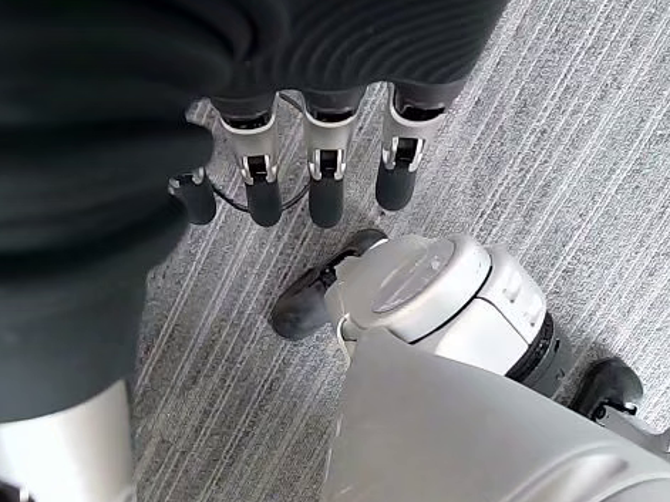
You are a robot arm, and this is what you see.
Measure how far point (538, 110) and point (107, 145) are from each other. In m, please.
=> 0.565 metres
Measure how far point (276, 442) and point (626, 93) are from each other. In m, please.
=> 0.591 metres
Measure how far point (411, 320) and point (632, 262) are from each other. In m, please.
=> 0.455 metres
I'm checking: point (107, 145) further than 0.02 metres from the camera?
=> Yes
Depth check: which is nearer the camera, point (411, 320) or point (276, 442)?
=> Point (411, 320)
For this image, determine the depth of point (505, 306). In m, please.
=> 0.227 metres
